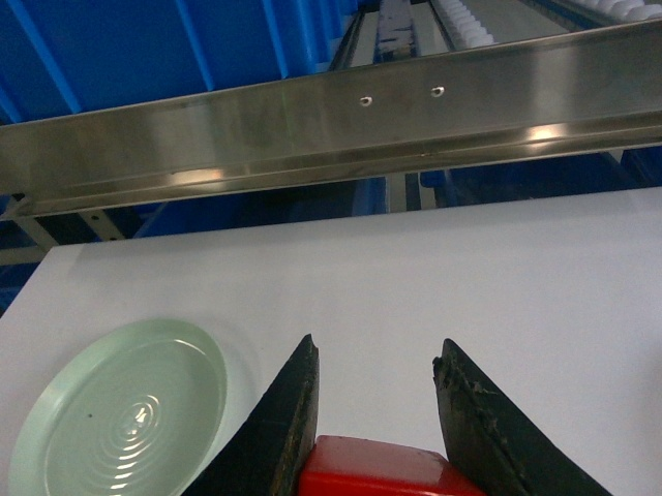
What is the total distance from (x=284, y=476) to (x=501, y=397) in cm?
4.2

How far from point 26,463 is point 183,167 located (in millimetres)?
284

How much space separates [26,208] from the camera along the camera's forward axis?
1.551 ft

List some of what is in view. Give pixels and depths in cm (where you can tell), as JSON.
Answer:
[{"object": "red block", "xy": [382, 471]}, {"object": "plate", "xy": [118, 417], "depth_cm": 35.4}, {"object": "white table", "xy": [465, 268], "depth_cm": 40.3}]

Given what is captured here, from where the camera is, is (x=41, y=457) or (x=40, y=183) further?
(x=40, y=183)

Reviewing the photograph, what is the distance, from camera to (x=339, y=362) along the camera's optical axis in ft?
1.171

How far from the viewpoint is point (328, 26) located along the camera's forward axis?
0.376 m

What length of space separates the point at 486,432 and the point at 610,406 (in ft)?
0.954

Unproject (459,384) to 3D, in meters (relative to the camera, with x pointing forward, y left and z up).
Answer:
(0.081, -0.024, -0.025)

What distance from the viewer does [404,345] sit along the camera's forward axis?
1.177 feet

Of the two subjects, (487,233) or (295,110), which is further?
(487,233)

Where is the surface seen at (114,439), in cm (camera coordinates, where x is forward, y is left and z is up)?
(34.1, 18.5, -15.3)

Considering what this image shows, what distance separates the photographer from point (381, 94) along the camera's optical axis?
1.109 feet

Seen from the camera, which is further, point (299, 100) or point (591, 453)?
point (299, 100)

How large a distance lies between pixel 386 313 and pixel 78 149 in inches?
13.18

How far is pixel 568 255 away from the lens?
1.281ft

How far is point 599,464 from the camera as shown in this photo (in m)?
0.271

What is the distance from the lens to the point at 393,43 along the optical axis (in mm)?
383
